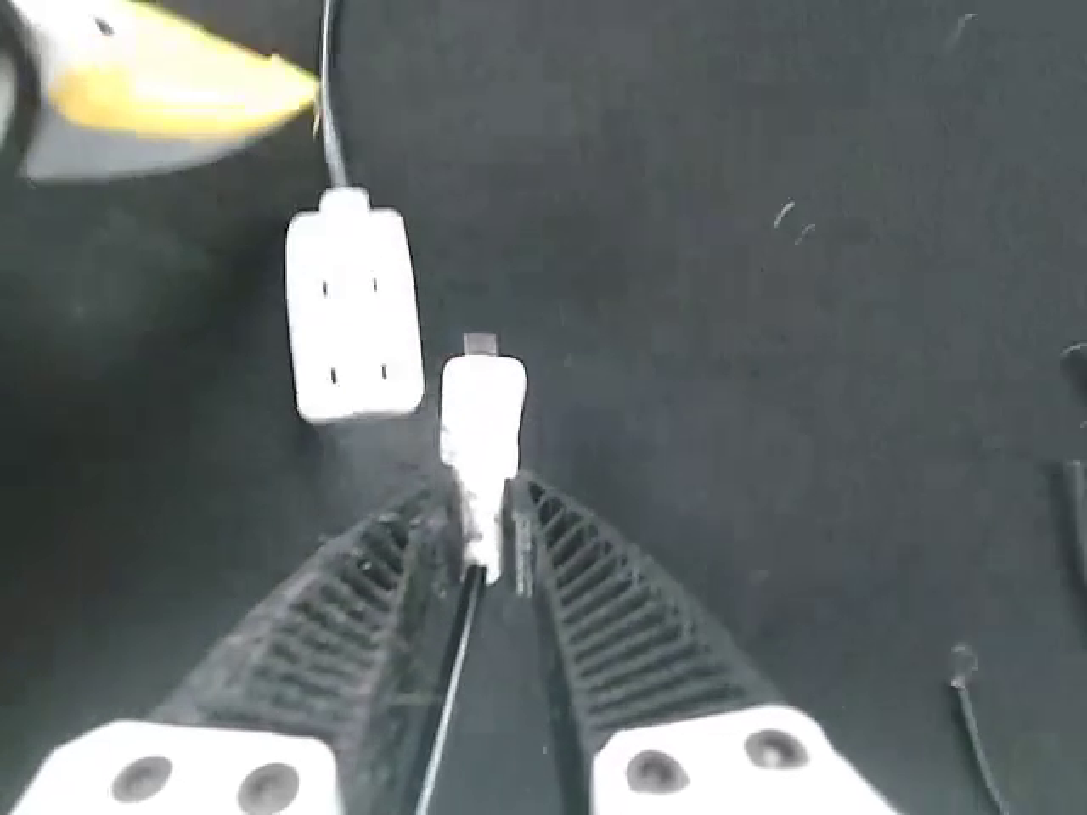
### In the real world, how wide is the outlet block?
3 centimetres

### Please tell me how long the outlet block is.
6 centimetres

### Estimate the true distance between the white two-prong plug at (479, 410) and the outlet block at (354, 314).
7 centimetres

